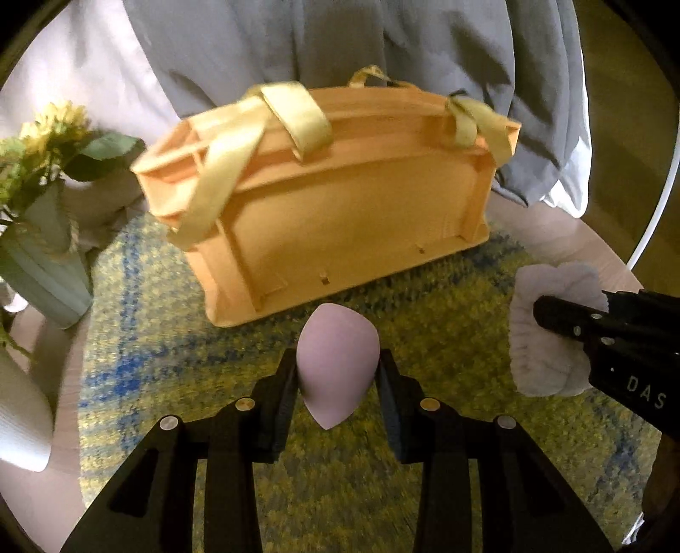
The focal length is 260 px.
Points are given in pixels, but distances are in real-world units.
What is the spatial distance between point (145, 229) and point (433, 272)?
1.151 ft

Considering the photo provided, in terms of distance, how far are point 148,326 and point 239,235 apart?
0.463 ft

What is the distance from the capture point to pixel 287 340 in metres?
0.189

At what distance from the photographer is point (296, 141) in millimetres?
108

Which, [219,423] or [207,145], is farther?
[207,145]

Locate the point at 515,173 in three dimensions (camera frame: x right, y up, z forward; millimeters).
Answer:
(294, 190, 328)

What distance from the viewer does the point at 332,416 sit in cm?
10.0

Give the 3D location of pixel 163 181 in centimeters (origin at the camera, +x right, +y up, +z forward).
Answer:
(-8.7, 5.4, 10.2)

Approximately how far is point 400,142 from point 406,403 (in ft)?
0.462

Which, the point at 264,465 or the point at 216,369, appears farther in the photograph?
the point at 216,369

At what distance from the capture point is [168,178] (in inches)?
4.04

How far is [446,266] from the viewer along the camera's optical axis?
0.235 meters

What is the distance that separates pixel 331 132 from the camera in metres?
0.113

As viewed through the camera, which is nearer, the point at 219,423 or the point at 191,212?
the point at 219,423

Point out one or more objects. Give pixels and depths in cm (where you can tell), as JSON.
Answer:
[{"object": "cloth", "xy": [546, 335], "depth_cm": 11.2}, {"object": "orange basket", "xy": [340, 213], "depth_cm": 17.1}, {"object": "pink egg-shaped sponge", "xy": [336, 362], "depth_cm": 9.8}, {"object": "yellow-blue mat", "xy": [340, 489], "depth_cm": 11.8}, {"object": "white vase", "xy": [17, 413]}]

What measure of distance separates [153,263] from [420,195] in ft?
0.940

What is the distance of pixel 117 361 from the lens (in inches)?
6.75

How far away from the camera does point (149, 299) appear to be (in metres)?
0.220
